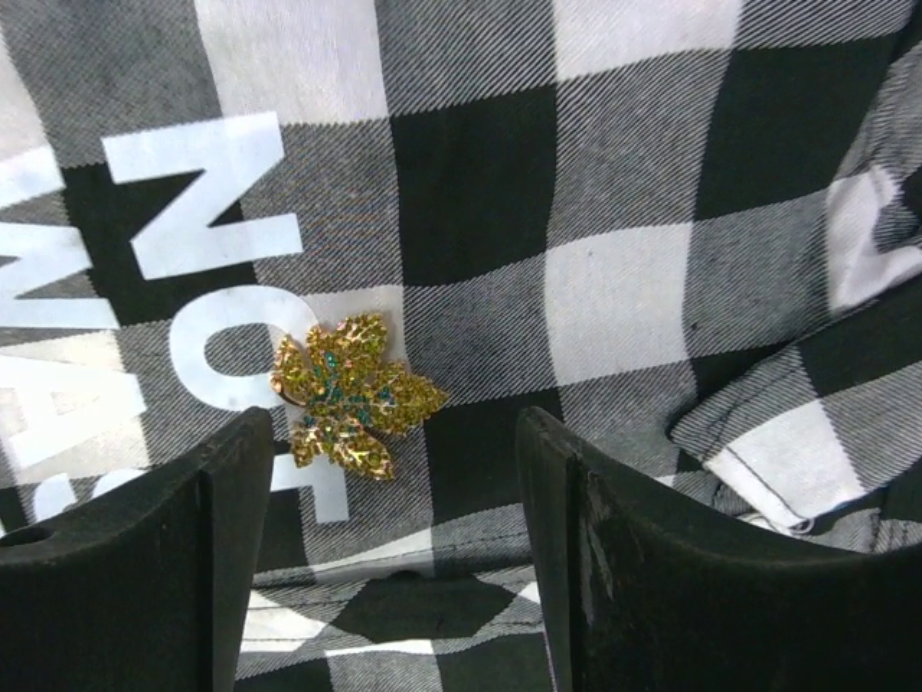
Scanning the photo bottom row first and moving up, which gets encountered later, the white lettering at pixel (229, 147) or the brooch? the white lettering
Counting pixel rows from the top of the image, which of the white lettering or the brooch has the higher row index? the brooch
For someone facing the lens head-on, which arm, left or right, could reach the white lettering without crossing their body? right
